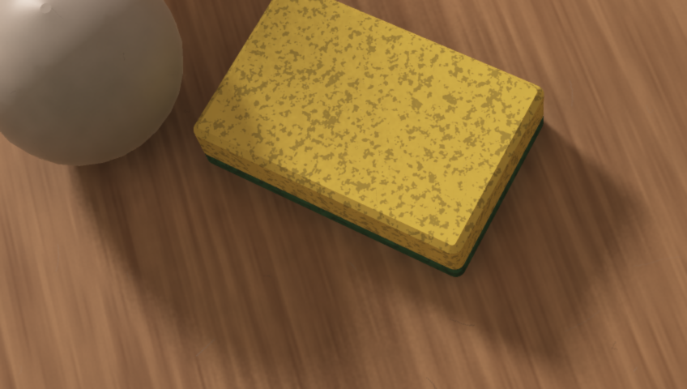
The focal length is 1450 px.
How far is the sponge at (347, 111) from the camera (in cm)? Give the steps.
True size: about 9.6 cm
Endpoints: (235, 59), (509, 187)
Size in pixels = sqrt((509 - 235)^2 + (187 - 59)^2) = 302 px
Depth = focal length * true size / size in pixels = 1450 * 9.6 / 302 = 46.1 cm
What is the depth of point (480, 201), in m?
0.438
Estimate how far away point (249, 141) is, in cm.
45.4
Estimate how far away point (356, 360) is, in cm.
44.8
